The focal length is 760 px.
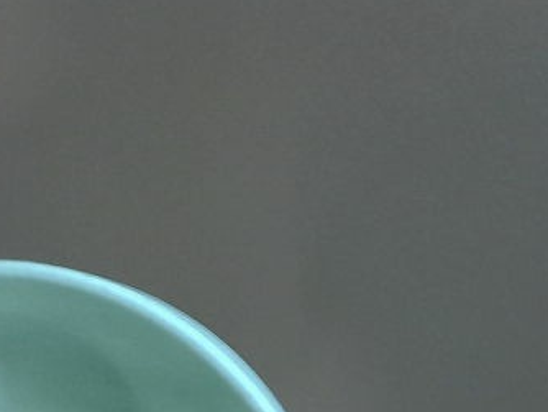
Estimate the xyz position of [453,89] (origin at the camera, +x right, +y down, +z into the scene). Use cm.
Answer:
(5.5, -3.6, 23.1)

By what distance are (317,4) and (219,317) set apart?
0.350 feet

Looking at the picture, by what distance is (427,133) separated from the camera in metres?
0.23

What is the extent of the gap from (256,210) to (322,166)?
0.085 feet

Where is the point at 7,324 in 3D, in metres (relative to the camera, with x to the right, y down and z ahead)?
(-0.067, 0.030, 0.193)

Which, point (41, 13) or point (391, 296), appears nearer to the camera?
point (391, 296)

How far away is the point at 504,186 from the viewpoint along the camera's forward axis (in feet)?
0.74

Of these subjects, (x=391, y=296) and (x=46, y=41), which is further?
(x=46, y=41)

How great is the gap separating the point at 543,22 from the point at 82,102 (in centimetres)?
15.4

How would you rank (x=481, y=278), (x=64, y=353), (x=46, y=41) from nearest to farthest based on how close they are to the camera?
(x=64, y=353)
(x=481, y=278)
(x=46, y=41)

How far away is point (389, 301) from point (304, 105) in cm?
6.7

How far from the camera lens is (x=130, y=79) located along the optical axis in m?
0.26

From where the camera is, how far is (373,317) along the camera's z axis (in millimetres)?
237

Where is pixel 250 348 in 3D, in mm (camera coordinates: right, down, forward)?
(-8, 46, 247)

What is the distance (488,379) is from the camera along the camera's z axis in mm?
228

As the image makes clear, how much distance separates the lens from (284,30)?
0.24 metres

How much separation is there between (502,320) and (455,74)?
0.07m

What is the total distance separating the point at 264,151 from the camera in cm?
24.7

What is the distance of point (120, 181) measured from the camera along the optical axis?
260 millimetres

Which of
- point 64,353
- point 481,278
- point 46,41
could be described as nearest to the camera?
point 64,353

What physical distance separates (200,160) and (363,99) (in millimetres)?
57

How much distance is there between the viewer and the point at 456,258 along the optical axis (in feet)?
0.76

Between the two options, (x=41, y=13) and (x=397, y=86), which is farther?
(x=41, y=13)
